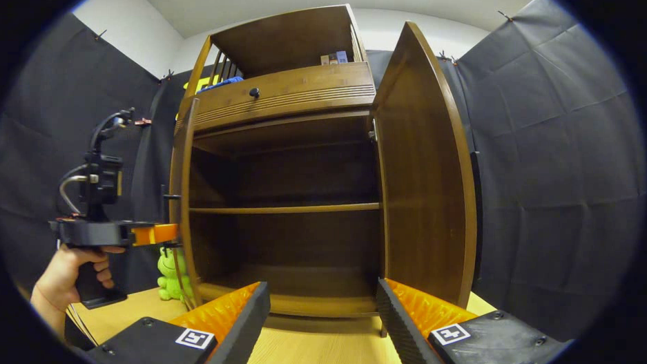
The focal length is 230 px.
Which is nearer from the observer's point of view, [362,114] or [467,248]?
[467,248]

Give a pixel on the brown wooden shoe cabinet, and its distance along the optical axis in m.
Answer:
(290, 96), 0.495 m

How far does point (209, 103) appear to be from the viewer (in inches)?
21.09

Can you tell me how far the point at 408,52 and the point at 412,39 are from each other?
2.4 cm

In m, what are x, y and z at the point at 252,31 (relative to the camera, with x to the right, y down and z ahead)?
(-0.293, -0.721, 0.692)

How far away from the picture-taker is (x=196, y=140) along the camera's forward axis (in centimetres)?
55.2

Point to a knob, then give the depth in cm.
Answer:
(253, 92), 49.3 cm

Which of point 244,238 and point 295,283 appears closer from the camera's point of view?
point 295,283

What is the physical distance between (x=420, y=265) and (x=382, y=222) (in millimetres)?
194

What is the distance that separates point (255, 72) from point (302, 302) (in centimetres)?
117.9

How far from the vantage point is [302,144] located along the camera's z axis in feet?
2.35

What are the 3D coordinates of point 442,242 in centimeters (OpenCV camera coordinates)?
(11.0, 6.3, 17.7)

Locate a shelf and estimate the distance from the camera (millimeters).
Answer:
(286,209), 472 millimeters

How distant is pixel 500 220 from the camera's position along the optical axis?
2.498 feet

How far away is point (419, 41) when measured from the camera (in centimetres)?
17.1

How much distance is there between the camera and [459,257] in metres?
0.14

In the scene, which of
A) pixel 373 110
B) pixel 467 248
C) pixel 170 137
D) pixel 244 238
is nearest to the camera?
pixel 467 248

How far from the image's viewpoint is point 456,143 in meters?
0.15

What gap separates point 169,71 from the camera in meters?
1.14

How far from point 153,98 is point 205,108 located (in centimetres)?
101.4
